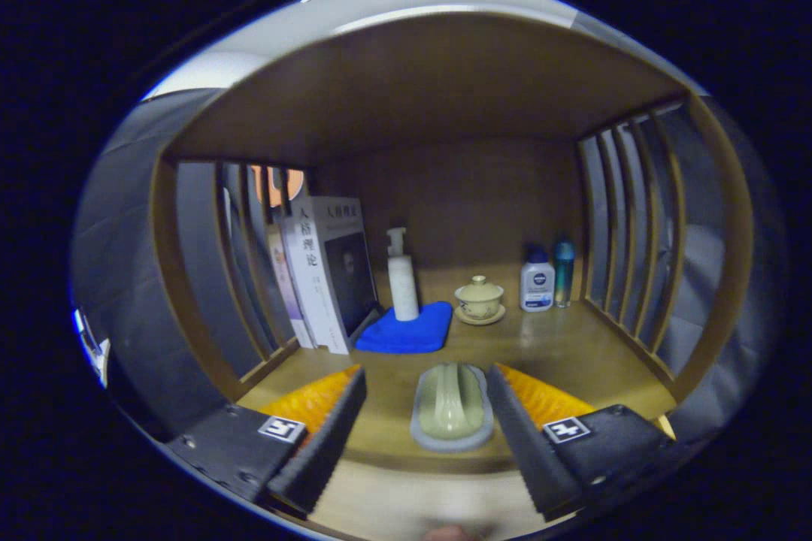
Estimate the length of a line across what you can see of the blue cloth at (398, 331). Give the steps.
Physical size ≈ 14.5 cm
Edge pixels: (360, 337), (449, 324)
Size in the image = √((449 − 360)² + (337 − 324)²) = 90 px
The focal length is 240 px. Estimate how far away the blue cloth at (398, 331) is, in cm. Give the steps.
Distance from the camera = focal length × physical size / size in the image = 240 × 14.5 / 90 = 38.7 cm
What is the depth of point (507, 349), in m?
0.316
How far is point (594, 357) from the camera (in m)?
0.250
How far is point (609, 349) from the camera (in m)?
0.254
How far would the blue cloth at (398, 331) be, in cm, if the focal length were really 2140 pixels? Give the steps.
Distance from the camera = focal length × physical size / size in the image = 2140 × 14.5 / 90 = 344.8 cm
